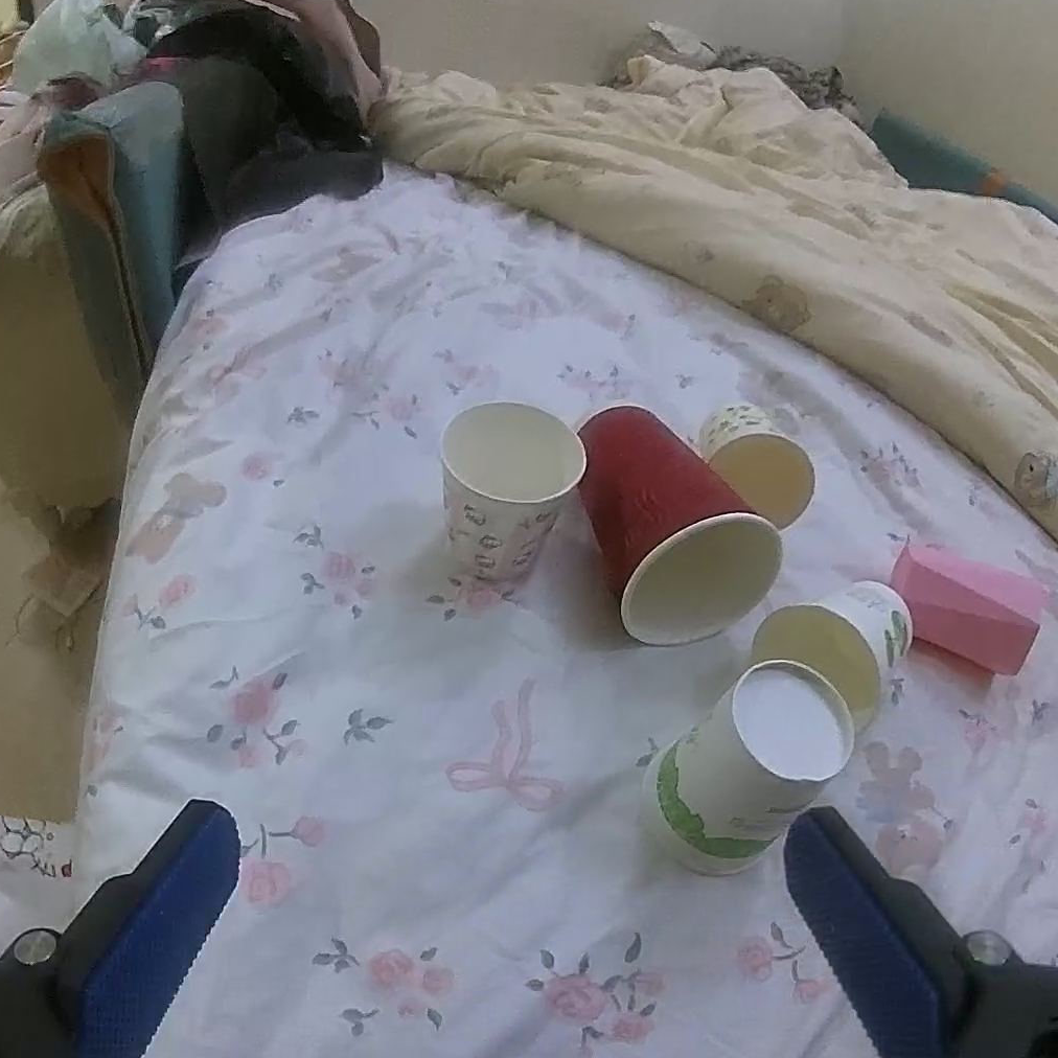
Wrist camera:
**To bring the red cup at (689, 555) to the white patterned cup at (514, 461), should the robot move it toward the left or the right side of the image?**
Left.

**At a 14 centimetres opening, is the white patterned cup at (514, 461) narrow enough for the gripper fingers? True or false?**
True.

